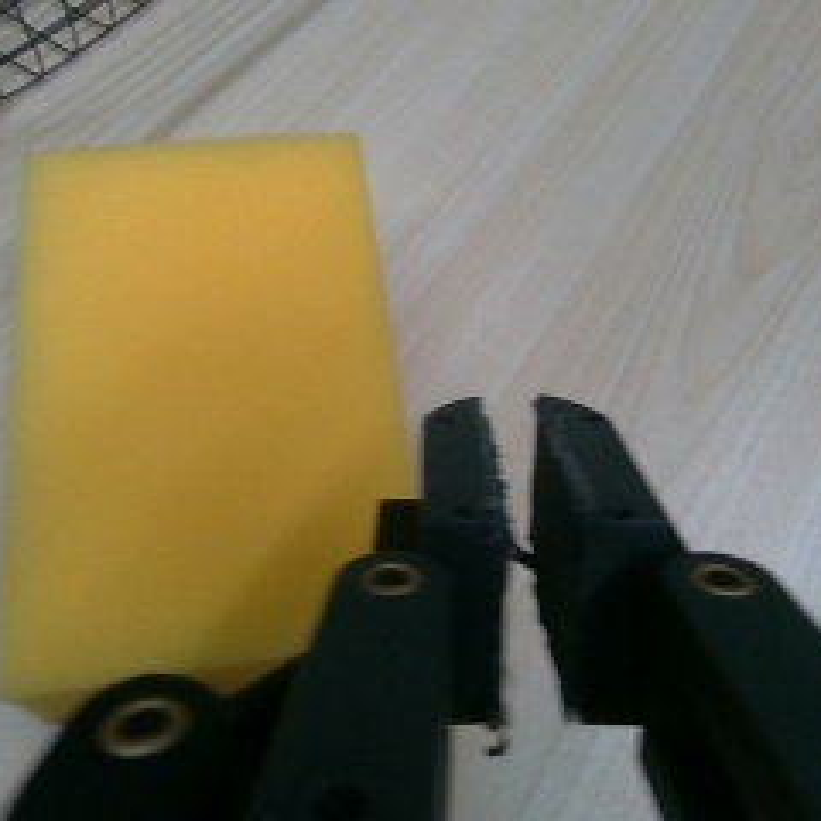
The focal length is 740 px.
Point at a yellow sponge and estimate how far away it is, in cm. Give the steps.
Location: (210, 436)
Edges: (15, 427), (401, 427)
Apparent span = 401 - 15 = 386 px
Physical span: about 6.6 cm
Depth = focal length * physical span / apparent span = 740 * 6.6 / 386 = 12.7 cm
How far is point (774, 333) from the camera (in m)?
0.191
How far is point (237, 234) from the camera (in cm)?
14.6
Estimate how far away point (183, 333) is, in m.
0.136
